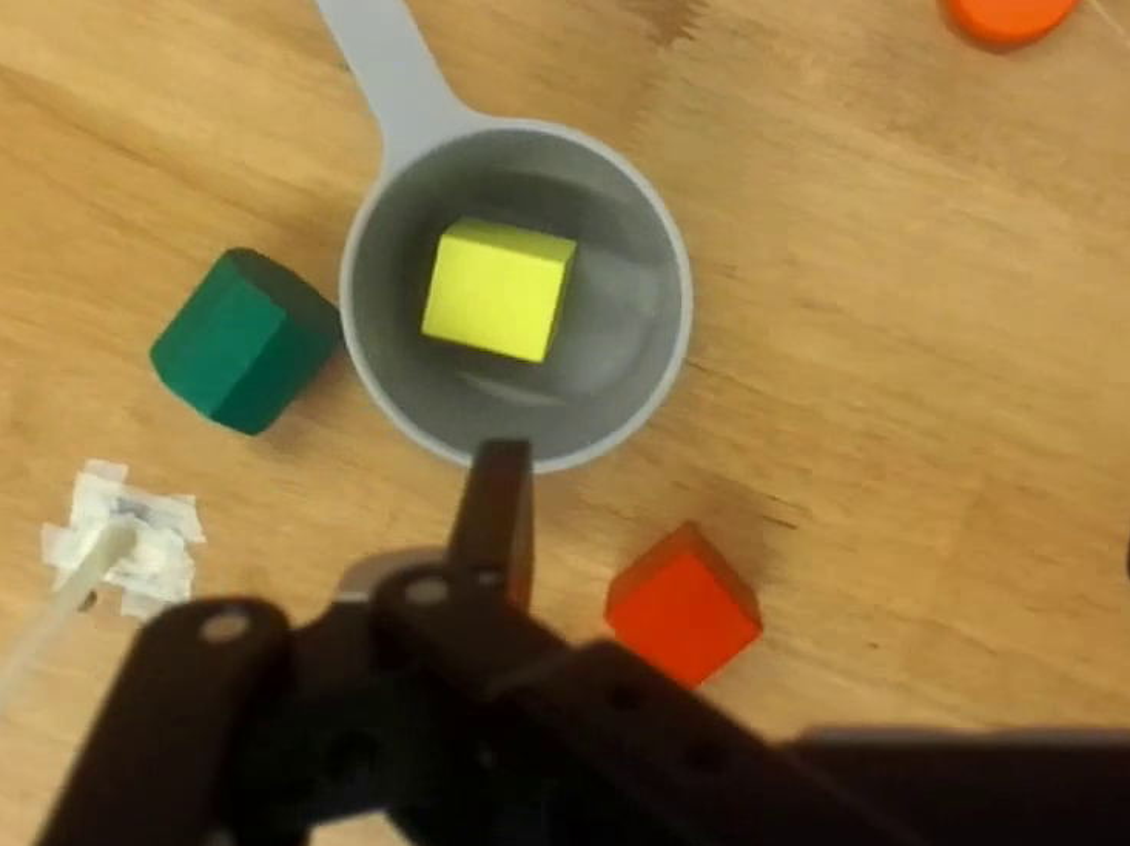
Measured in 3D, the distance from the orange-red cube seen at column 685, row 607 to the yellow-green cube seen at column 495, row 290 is 10.1 cm.
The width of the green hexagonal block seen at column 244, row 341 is 3.9 cm.
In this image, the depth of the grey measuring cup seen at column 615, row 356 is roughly 32.8 cm.
